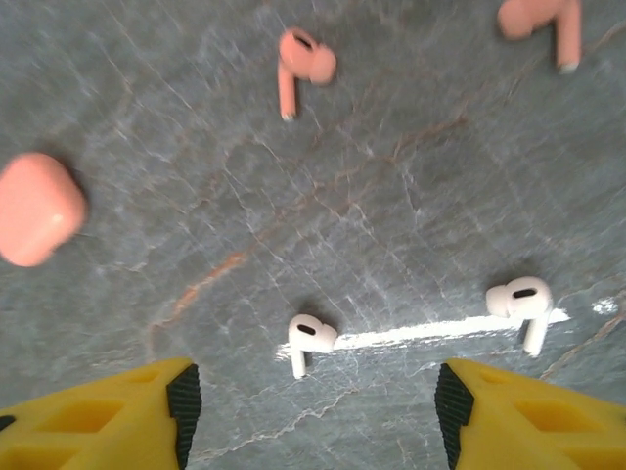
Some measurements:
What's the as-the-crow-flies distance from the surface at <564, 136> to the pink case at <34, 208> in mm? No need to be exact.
232 mm
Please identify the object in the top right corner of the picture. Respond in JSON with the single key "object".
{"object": "pink earbud"}
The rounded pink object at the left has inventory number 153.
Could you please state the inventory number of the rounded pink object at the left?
The inventory number of that object is 153.
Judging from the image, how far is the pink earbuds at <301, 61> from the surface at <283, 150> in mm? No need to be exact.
37 mm
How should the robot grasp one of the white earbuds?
It should grip the earbud gently by its stem, using minimal force to avoid damage.
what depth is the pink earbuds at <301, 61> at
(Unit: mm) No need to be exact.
142 mm
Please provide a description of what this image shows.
The image shows two white earbuds, two pink earbuds and a rounded pink object resting on a dark, veined stone-like surface, with yellow gripper fingers visible at the bottom.
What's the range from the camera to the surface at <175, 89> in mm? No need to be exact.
172 mm
